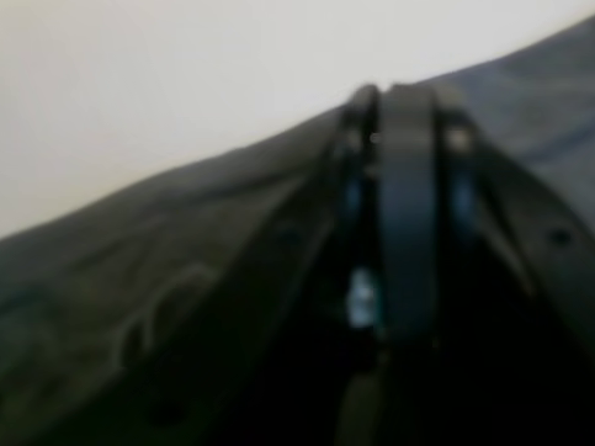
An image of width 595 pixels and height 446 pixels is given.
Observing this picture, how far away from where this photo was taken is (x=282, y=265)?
0.272 ft

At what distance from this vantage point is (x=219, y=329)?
0.073 metres

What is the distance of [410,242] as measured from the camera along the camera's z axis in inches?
3.90

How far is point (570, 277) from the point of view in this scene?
7.3 centimetres

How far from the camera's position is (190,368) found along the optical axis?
6.8 centimetres

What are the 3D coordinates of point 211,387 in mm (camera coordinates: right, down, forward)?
(-7, 15, 66)

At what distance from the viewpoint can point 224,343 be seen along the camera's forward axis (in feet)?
0.233

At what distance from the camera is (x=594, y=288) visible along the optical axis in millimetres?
71

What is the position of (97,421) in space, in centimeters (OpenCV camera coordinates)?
(-1.6, 1.7, 6.3)

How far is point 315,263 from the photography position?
8.4 cm

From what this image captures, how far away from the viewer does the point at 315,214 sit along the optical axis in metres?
0.092
